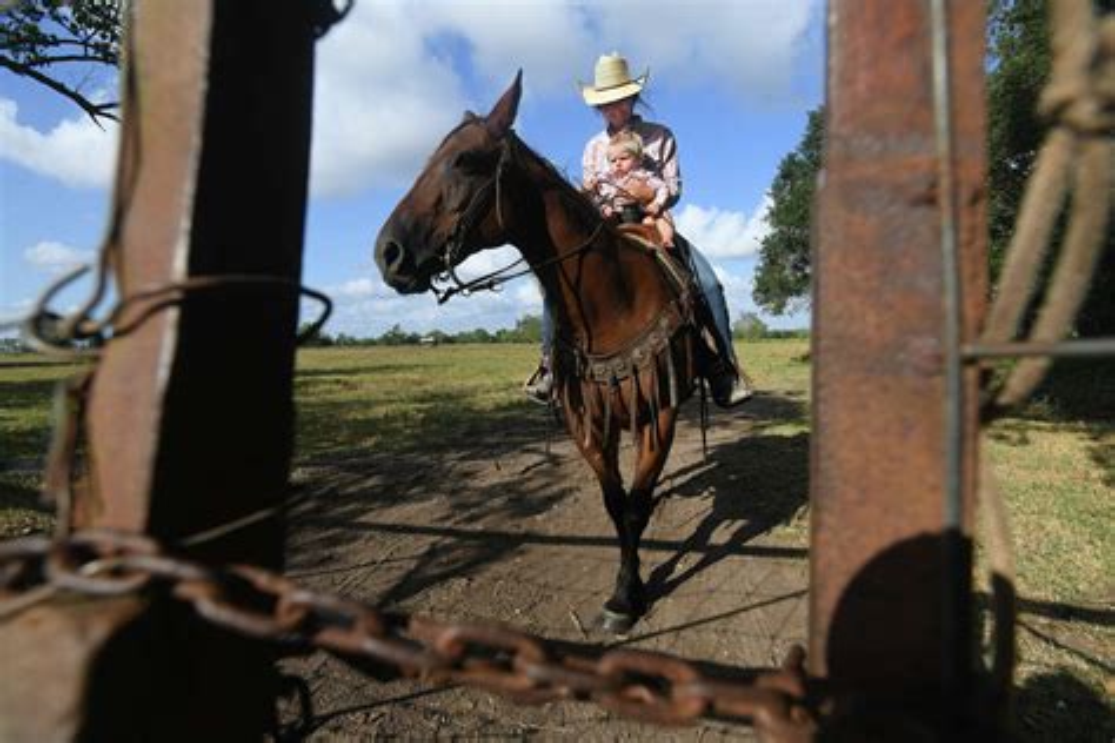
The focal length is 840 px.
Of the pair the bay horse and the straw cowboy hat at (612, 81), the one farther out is the straw cowboy hat.
